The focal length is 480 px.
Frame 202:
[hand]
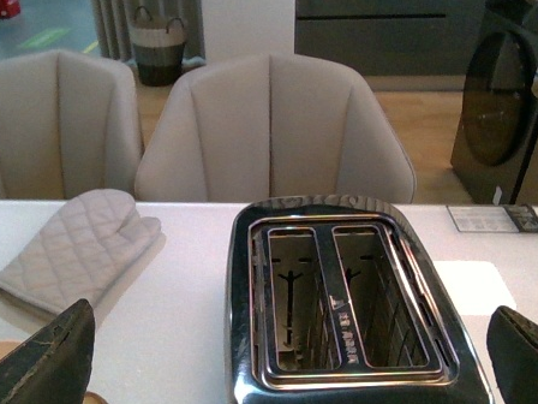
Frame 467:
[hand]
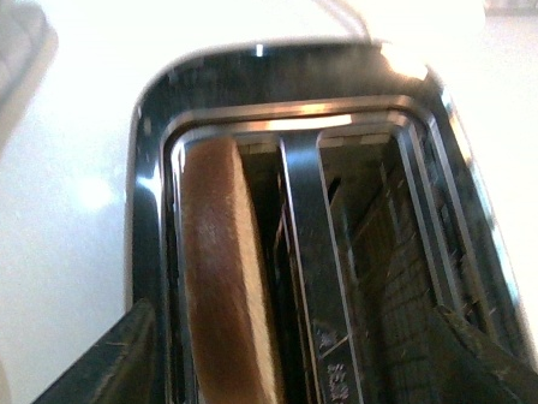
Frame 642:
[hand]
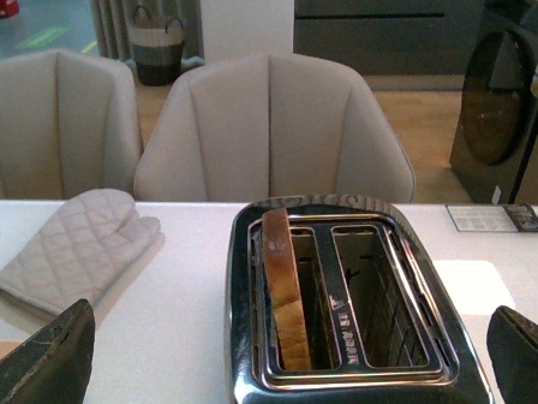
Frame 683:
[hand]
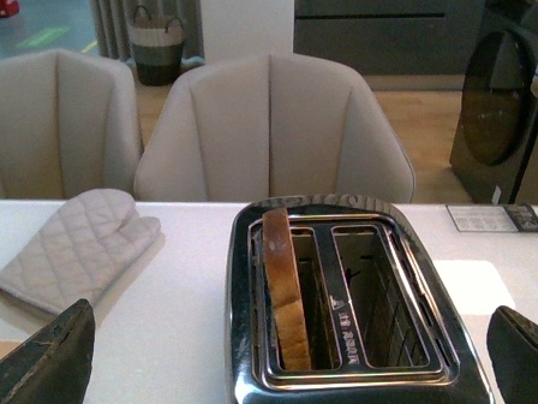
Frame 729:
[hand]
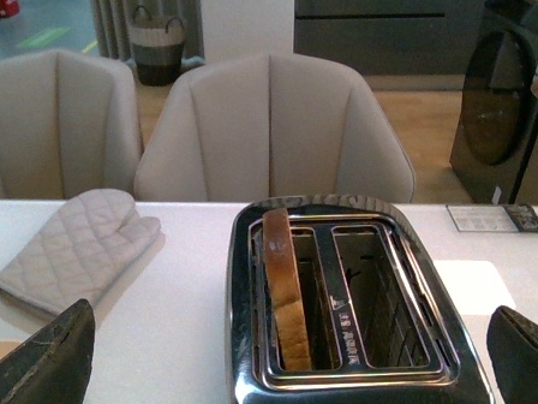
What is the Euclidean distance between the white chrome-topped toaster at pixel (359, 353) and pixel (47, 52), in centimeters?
93.5 centimeters
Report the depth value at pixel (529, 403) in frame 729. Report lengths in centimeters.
8.8 centimeters
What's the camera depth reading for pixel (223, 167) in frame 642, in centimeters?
90.5 centimeters
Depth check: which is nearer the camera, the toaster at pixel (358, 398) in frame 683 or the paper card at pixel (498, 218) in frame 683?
the toaster
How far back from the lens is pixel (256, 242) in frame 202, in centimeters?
38.5 centimeters
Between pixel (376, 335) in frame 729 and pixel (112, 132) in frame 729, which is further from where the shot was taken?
pixel (112, 132) in frame 729
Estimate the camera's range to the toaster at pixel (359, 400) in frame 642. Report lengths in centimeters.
26.0 centimeters
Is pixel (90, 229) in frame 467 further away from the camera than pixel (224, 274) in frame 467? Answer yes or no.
yes
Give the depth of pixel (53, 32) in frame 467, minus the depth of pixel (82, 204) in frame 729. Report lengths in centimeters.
-24.8 centimeters
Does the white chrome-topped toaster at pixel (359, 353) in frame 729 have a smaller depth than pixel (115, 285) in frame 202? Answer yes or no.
yes
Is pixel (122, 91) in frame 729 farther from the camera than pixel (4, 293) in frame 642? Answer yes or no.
yes
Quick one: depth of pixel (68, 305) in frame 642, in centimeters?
52.7 centimeters
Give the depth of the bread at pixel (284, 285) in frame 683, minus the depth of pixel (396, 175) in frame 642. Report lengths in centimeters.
-54.7 centimeters
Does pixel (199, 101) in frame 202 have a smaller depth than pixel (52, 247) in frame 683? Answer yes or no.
no
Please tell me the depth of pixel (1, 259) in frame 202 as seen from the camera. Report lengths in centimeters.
64.9 centimeters
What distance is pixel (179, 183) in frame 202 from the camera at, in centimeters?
85.8 centimeters
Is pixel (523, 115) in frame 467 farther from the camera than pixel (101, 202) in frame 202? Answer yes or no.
no
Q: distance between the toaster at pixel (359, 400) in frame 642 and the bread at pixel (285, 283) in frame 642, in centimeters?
7.8 centimeters
